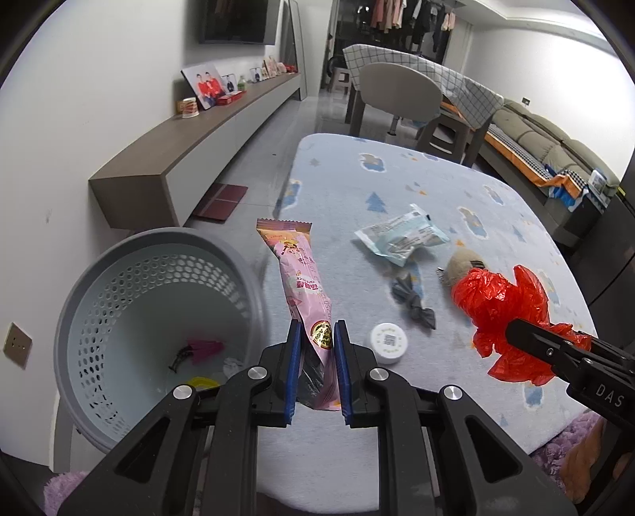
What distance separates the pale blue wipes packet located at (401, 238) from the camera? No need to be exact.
Approx. 11 in
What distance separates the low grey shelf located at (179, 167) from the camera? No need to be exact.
Approx. 21 in
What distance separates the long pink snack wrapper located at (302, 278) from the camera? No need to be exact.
Approx. 5 in
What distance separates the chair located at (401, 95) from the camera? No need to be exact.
Approx. 31 in
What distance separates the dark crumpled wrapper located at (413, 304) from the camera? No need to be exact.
Approx. 9 in
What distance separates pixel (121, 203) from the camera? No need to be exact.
Approx. 21 in
